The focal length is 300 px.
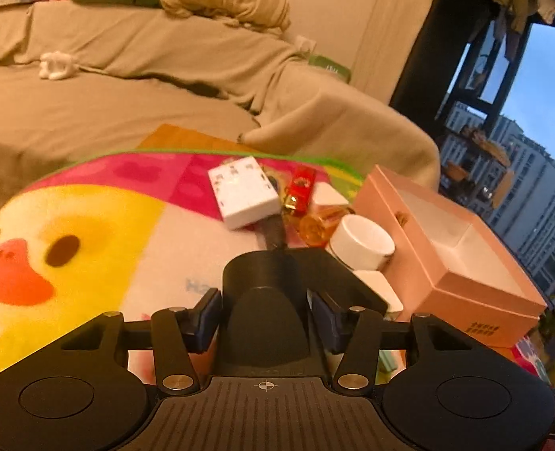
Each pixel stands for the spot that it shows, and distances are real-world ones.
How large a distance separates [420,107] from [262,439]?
1036 mm

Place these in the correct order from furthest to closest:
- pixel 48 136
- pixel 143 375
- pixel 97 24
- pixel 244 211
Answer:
pixel 97 24, pixel 48 136, pixel 244 211, pixel 143 375

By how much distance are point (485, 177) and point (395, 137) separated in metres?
1.802

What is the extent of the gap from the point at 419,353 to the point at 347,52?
1.330 m

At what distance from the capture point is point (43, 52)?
0.713m

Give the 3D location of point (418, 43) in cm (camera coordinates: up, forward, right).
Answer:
(50.3, 64.8, 39.8)

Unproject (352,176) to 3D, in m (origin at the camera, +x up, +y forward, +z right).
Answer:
(0.082, 0.481, 0.126)

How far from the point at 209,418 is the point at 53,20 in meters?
1.308

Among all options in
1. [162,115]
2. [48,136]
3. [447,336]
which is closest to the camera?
[447,336]

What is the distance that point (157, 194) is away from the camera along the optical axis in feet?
0.795

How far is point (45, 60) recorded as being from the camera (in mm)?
577

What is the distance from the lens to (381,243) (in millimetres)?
240

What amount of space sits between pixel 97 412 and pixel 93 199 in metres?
0.203

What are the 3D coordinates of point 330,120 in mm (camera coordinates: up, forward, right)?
(163, 438, 84)

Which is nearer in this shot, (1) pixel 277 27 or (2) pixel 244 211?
(2) pixel 244 211

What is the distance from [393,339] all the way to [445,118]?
133.22 inches

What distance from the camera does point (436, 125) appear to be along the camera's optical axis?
7.802ft

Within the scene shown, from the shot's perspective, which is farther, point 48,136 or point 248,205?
point 48,136

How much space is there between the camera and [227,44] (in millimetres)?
853

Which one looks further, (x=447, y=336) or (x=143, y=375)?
(x=143, y=375)

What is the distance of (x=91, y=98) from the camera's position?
1.877ft

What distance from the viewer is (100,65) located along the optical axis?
2.626 feet

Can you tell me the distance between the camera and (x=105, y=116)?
1.707 feet
